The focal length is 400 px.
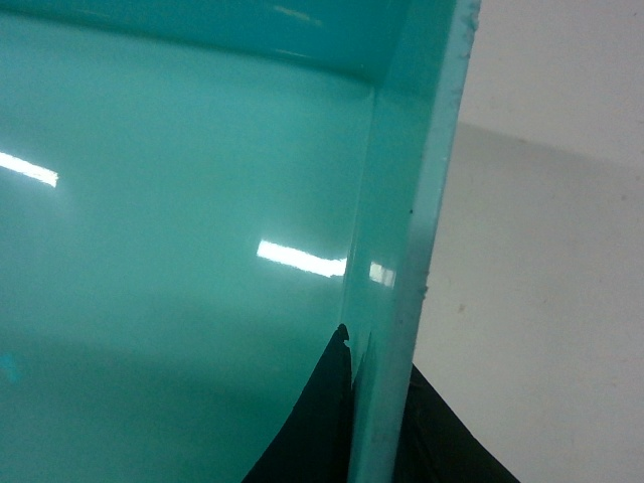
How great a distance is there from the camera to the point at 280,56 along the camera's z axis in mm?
166

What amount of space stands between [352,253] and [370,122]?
0.178 ft

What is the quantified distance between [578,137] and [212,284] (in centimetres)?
16.5

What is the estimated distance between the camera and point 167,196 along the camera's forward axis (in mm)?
159

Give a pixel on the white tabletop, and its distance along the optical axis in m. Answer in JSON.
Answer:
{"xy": [543, 303], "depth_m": 0.159}

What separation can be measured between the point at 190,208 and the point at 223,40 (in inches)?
2.86

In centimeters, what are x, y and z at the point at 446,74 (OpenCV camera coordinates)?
(1.8, -2.8, 6.3)

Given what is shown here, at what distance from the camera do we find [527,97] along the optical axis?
6.89 inches

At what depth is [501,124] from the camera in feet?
0.563

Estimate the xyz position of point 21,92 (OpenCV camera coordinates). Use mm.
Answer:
(-127, -65, 165)

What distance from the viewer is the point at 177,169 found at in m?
0.161

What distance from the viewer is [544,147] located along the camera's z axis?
170mm

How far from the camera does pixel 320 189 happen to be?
0.160m

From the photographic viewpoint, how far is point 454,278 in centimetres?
15.5

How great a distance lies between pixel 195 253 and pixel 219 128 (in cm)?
5.2
